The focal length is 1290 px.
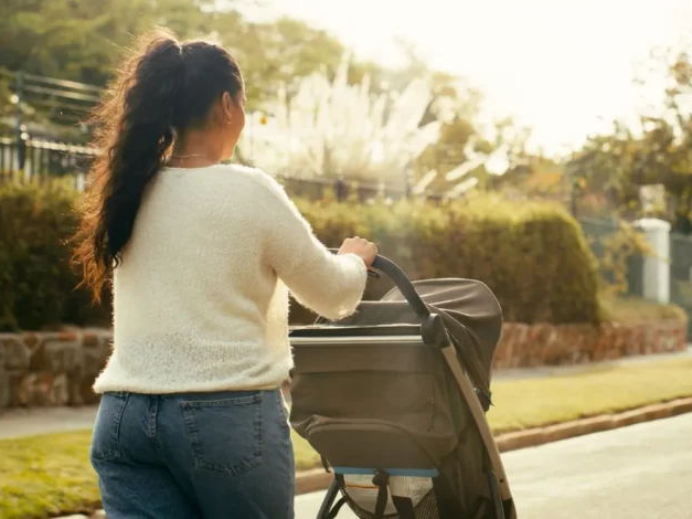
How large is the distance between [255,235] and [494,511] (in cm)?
208

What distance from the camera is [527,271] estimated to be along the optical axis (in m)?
19.8

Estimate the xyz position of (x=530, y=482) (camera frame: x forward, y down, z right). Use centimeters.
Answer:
(901, 155, 129)

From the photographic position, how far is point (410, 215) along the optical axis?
17.7 m

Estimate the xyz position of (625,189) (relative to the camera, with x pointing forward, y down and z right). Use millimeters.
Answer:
(37873, -2054, 8184)

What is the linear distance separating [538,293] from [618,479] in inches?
456

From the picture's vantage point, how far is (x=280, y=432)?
295 cm

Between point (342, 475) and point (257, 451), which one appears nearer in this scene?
point (257, 451)

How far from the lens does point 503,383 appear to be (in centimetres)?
1600

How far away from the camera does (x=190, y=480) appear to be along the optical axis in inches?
115

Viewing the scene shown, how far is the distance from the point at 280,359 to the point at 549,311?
705 inches

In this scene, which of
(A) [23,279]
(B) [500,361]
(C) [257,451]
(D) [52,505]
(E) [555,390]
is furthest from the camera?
(B) [500,361]

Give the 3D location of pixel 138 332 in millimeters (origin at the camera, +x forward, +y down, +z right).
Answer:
(2979, 170, -480)

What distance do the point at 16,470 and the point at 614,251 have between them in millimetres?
18349

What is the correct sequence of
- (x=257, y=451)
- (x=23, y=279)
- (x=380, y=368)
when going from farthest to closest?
1. (x=23, y=279)
2. (x=380, y=368)
3. (x=257, y=451)

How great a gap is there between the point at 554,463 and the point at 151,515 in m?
7.49

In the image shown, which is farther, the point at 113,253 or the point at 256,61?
the point at 256,61

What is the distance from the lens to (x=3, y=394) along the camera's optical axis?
11603 mm

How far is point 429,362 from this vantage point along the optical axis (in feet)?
13.5

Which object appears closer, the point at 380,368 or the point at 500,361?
the point at 380,368

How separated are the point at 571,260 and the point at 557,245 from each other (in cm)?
37

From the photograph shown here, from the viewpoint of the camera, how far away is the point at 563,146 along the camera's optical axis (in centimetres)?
4196

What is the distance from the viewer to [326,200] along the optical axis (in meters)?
16.9
